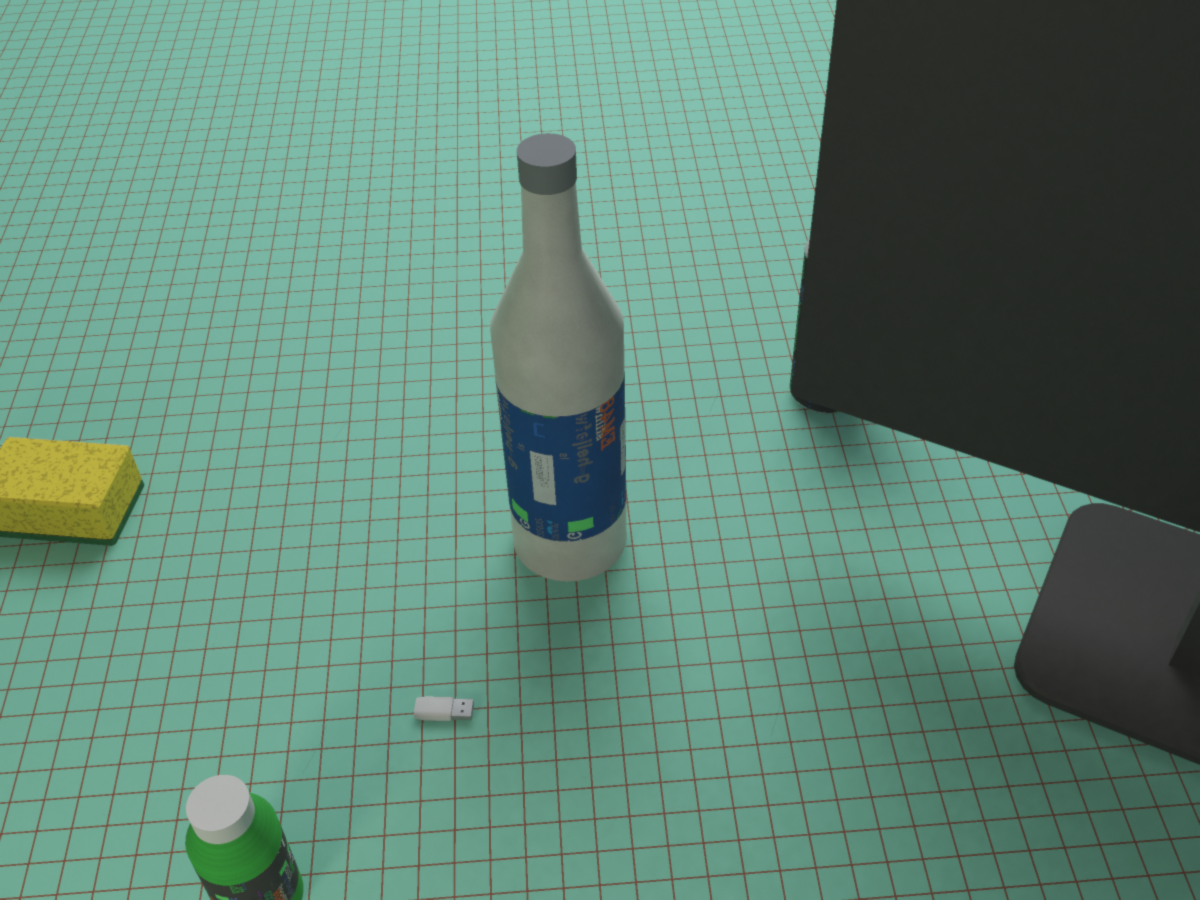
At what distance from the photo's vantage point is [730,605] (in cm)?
83.1

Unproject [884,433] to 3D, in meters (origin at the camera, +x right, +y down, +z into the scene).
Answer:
(0.203, -0.012, 0.934)

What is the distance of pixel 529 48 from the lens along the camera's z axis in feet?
4.351

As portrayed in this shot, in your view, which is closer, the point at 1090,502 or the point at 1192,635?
the point at 1192,635

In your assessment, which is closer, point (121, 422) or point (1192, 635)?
point (1192, 635)

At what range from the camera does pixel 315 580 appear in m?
0.853

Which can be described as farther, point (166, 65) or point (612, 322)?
point (166, 65)

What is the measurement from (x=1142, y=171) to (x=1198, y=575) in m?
0.323

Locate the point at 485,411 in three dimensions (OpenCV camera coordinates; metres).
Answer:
(-0.084, -0.028, 0.960)

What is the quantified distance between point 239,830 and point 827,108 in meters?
0.466

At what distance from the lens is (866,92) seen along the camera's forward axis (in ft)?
2.160

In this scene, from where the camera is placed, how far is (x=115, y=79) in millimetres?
1303

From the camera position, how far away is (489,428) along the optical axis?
3.108 ft

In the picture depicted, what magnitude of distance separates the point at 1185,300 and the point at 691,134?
636mm

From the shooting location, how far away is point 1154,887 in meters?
0.695

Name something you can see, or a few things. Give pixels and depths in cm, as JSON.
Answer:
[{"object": "sponge", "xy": [66, 490], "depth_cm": 85.9}]

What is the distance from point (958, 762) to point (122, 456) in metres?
0.571

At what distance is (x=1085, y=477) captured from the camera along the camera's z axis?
752mm
